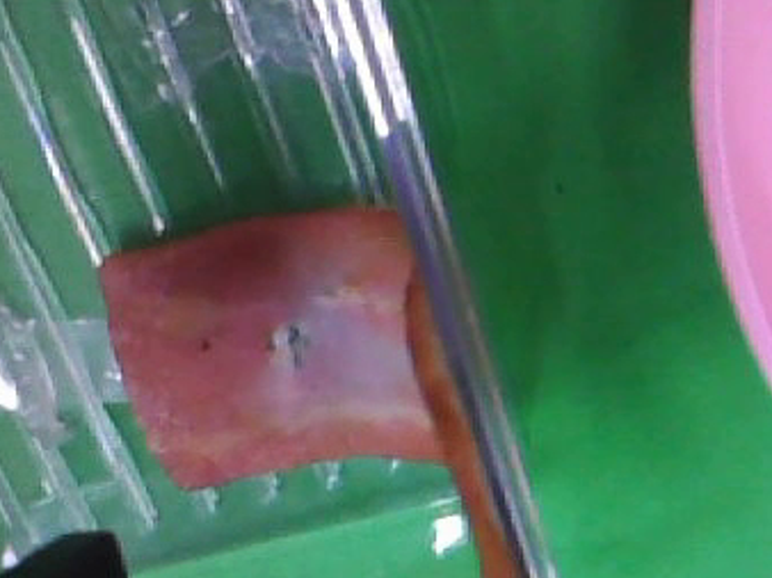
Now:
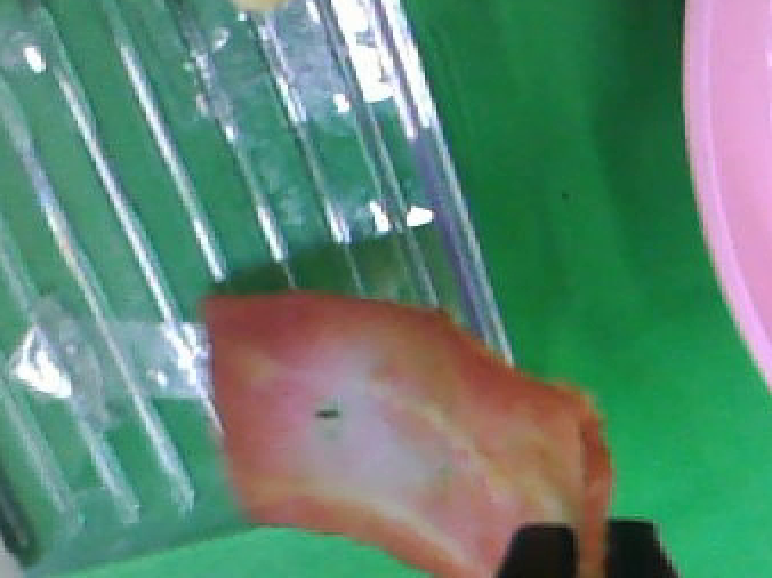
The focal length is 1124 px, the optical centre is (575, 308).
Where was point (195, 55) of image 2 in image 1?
[153, 30]
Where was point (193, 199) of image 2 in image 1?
[151, 190]
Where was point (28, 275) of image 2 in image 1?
out of view
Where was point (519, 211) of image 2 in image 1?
[509, 205]
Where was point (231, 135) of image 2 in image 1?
[194, 119]
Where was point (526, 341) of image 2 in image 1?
[516, 347]
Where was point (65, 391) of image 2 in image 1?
[13, 402]
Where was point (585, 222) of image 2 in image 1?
[581, 218]
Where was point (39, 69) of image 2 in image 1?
out of view
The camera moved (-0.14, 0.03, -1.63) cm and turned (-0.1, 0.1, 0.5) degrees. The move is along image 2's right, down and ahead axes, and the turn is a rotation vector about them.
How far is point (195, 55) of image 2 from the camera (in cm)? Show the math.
Match in image 1: (153, 30)
Lens distortion: small
Without the rotation = (153, 30) rotated by (0.1, -0.1, -0.5) degrees = (148, 31)
Parallax in x = 148 - 195 = -47 px
Pixels from centre = 148 - 575 = -427 px
Depth = (focal length * move right - pixels from centre * move ahead) / parallax = (1124 * (-0.14) - (-427) * (-1.63)) / (-47) = (-157.36 - 696.01) / (-47) = -853.37 / (-47) = 18.2 cm
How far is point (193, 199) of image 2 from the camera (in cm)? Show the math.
Match in image 1: (151, 190)
Lens distortion: small
Without the rotation = (151, 190) rotated by (0.1, -0.1, -0.5) degrees = (148, 192)
Parallax in x = 148 - 193 = -45 px
Pixels from centre = 148 - 575 = -427 px
Depth = (focal length * move right - pixels from centre * move ahead) / parallax = (1124 * (-0.14) - (-427) * (-1.63)) / (-45) = (-157.36 - 696.01) / (-45) = -853.37 / (-45) = 19.0 cm
